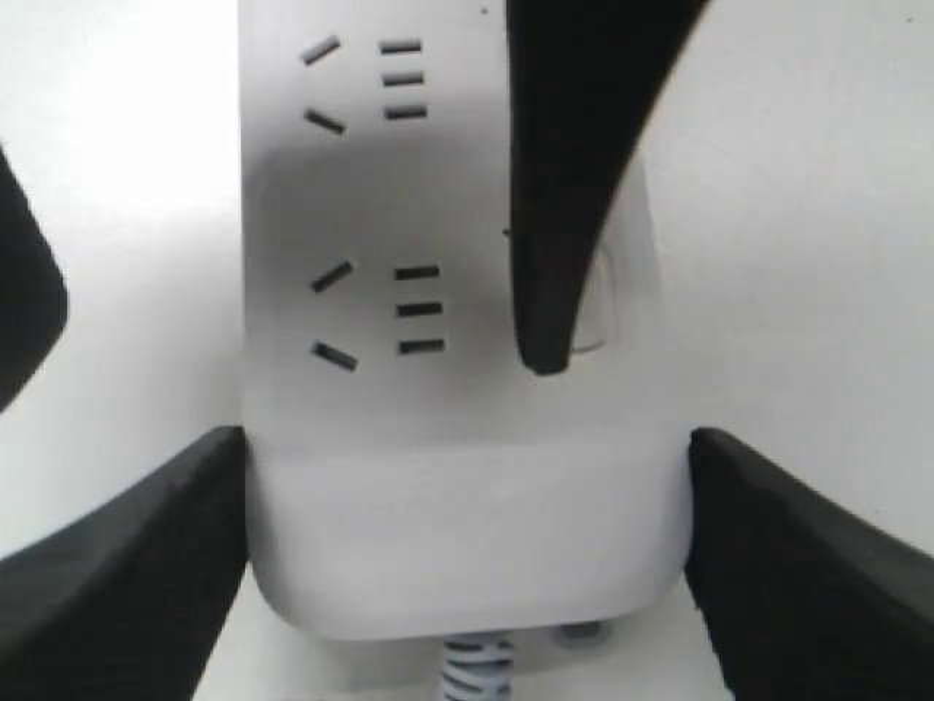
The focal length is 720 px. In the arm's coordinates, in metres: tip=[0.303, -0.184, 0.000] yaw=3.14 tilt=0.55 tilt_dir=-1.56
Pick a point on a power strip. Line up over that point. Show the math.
Power strip: pixel (467, 498)
Going straight down, the gripper lands at: (474, 509)
Error right in the image ≈ -0.001 m
Error up in the image ≈ 0.002 m
Image right, in the arm's axes = (cos(yaw), sin(yaw)) = (cos(3.14), sin(3.14)) = (-1.000, 0.002)
Image up, in the arm's axes = (-sin(yaw), cos(yaw)) = (-0.002, -1.000)
Move = error right * image right + error up * image up = -0.001 * (-1.000, 0.002) + 0.002 * (-0.002, -1.000) = (0.001, -0.002) m
Goal = tip + move = (0.303, -0.184) + (0.001, -0.002) = (0.304, -0.186) m
Length of the move = sqrt(0.001^2 + (-0.002)^2) = 0.002 m
Lined up before moving (within 0.02 m)? 0.002 < 0.02, so yes
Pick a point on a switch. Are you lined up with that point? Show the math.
Switch: pixel (601, 313)
Going straight down, the gripper lands at: (474, 509)
Error right in the image ≈ 0.021 m
Error up in the image ≈ 0.030 m
Image right, in the arm's axes = (cos(yaw), sin(yaw)) = (cos(3.14), sin(3.14)) = (-1.000, 0.002)
Image up, in the arm's axes = (-sin(yaw), cos(yaw)) = (-0.002, -1.000)
Move = error right * image right + error up * image up = 0.021 * (-1.000, 0.002) + 0.030 * (-0.002, -1.000) = (-0.021, -0.030) m
Goal = tip + move = (0.303, -0.184) + (-0.021, -0.030) = (0.282, -0.214) m
Length of the move = sqrt((-0.021)^2 + (-0.030)^2) = 0.037 m
Lined up (within 0.02 m)? 0.037 >= 0.02, so no
